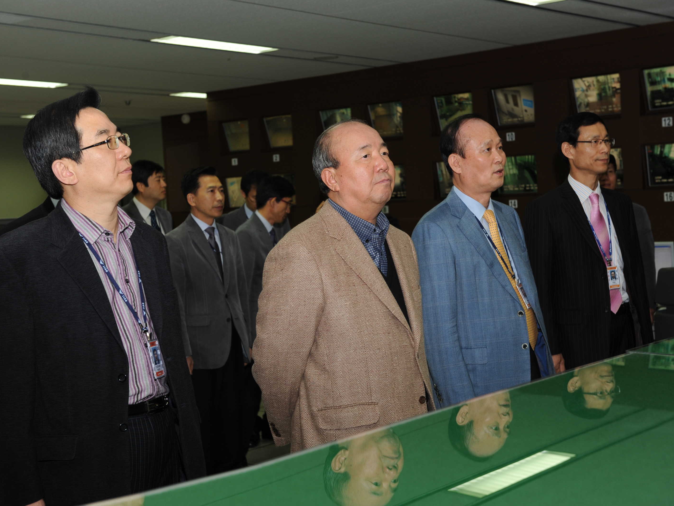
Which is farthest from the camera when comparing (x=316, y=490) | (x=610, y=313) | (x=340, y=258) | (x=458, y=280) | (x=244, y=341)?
(x=244, y=341)

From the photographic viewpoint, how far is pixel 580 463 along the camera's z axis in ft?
3.63

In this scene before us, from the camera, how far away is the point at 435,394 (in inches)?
91.4

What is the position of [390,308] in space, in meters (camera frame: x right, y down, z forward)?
(0.16, 0.17, 2.07)

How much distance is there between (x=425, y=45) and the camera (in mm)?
7163

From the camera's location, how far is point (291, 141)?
31.3 ft

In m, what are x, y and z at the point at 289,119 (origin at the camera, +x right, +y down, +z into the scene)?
(-0.66, -1.83, 9.48)

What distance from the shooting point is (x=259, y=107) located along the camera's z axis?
31.7ft

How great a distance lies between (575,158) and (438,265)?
4.21 ft

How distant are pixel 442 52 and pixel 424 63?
49cm

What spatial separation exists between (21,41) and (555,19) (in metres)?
4.78

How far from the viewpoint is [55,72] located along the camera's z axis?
7810 mm

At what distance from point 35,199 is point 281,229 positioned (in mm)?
10384

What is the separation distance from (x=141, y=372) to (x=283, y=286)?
0.46 meters

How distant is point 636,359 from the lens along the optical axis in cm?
185

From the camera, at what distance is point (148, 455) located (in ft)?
6.03

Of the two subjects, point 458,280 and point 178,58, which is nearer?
point 458,280

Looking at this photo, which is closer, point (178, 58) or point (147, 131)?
point (178, 58)

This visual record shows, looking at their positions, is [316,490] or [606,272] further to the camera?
[606,272]

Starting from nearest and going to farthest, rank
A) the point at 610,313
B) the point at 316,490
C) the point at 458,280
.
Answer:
the point at 316,490
the point at 458,280
the point at 610,313

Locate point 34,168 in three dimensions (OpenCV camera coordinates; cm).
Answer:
(-81, -23, 187)

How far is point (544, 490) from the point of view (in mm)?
1014

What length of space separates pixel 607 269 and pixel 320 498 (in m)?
2.41
